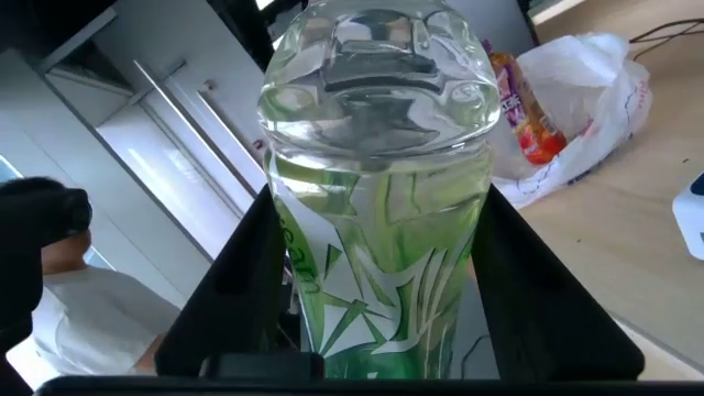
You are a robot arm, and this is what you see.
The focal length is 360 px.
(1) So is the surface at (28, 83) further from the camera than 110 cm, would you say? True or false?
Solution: True
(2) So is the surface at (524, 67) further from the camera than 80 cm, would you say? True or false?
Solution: False
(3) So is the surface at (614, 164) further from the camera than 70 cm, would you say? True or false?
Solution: False
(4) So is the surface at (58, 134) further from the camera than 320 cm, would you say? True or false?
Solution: False
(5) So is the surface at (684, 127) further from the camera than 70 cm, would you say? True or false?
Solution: False
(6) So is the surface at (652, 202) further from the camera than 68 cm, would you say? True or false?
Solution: False
